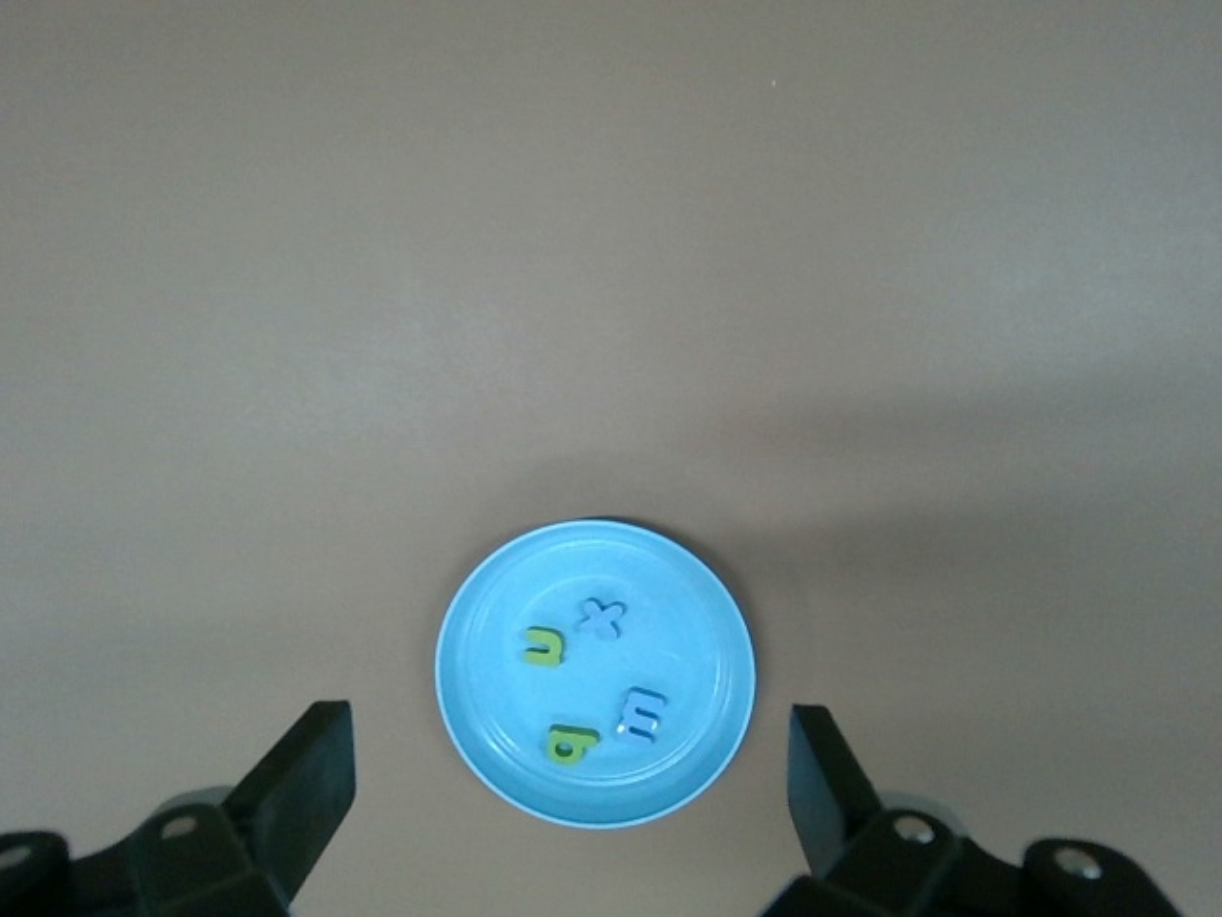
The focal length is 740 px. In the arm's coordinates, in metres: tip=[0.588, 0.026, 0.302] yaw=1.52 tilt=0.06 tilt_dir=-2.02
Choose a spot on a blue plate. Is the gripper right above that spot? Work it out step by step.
Blue plate: pixel (596, 663)
Going straight down, the gripper lands at: (628, 537)
Offset right in the picture ≈ -0.023 m
Offset up in the picture ≈ -0.085 m
Picture right, in the arm's axes = (cos(yaw), sin(yaw)) = (cos(1.52), sin(1.52)) = (0.051, 0.999)
Picture up, in the arm's axes = (-sin(yaw), cos(yaw)) = (-0.999, 0.051)
Move = offset right · picture right + offset up · picture up = -0.023 · (0.051, 0.999) + (-0.085) · (-0.999, 0.051) = (0.084, -0.027) m
Goal = tip + move = (0.588, 0.026) + (0.084, -0.027) = (0.672, -0.001) m
Distance to move = √(0.084² + (-0.027)²) = 0.088 m
Lined up (within 0.02 m)? 0.088 ≥ 0.02, so no
